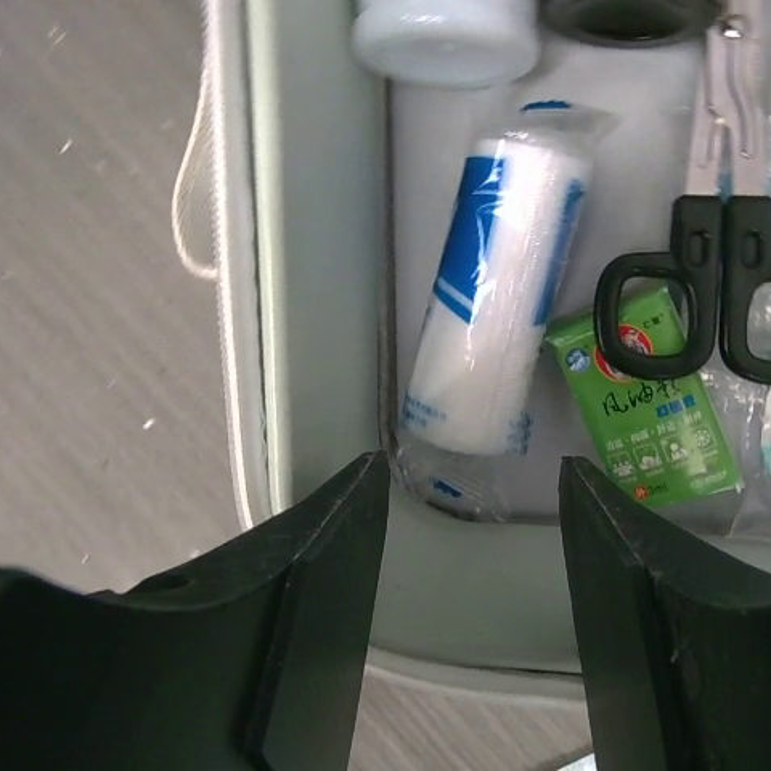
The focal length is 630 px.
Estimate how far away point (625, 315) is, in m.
0.17
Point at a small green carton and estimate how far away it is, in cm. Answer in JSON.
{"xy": [659, 440], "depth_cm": 17.7}
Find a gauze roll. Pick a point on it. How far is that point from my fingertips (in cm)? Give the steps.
Where the fingertips would meet: pixel (472, 468), depth ≈ 14.9 cm
Gauze roll: pixel (524, 180), depth ≈ 15.2 cm
Ahead = object depth - fingertip depth = 15.2 - 14.9 = 0.3 cm
Right of the fingertips ≈ 1.3 cm
Down from the fingertips ≈ -6.9 cm
Total distance = √(ahead² + right² + down²) = √(0.3² + 1.3² + (-6.9)²) = 7.0 cm
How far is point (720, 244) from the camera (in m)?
0.16
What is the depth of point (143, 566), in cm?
23.0
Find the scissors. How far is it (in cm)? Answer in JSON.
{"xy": [726, 241], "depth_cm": 16.0}
